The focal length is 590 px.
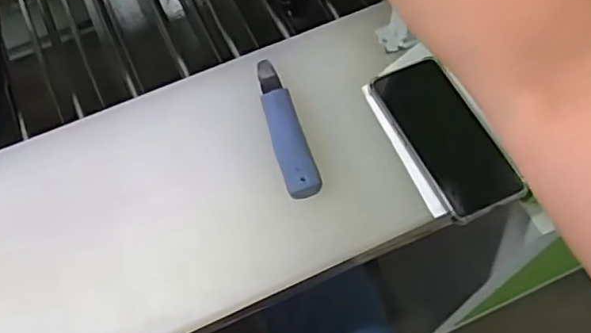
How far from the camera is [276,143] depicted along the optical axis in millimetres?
560

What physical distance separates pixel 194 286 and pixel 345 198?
0.522ft

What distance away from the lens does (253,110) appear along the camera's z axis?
1.904 feet

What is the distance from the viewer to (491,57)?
297 mm

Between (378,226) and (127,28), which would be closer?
(378,226)

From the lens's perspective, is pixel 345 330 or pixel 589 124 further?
pixel 345 330

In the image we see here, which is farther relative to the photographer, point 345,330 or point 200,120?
point 345,330

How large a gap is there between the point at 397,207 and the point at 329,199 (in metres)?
0.063

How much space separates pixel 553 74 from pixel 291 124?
0.308 m

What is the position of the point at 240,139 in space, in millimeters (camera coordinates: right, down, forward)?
(-53, -26, 573)

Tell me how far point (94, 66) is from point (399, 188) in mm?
595

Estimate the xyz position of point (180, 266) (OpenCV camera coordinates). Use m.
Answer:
(-0.104, 0.089, 0.527)

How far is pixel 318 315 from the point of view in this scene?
678 millimetres

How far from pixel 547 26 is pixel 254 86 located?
35.3 cm

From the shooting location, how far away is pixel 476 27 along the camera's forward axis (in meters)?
0.301

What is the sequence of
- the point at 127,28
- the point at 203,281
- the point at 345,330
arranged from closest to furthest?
the point at 203,281, the point at 345,330, the point at 127,28

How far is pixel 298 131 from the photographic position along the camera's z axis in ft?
1.827

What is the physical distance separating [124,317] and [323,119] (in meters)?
0.265

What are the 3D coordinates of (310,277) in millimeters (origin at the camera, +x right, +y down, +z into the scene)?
(14, 99, 526)

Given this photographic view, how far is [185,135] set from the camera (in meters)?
0.577

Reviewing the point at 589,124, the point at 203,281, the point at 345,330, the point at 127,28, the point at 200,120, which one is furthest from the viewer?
the point at 127,28

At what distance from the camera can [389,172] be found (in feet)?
1.840

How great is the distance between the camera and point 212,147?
22.52 inches
